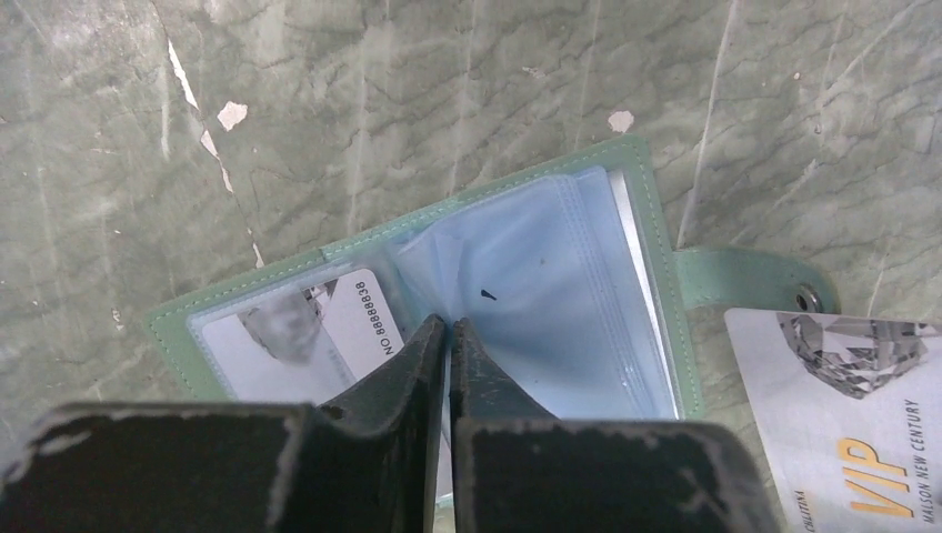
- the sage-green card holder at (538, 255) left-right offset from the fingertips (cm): 2.7 right
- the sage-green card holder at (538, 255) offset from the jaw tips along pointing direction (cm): 1.5
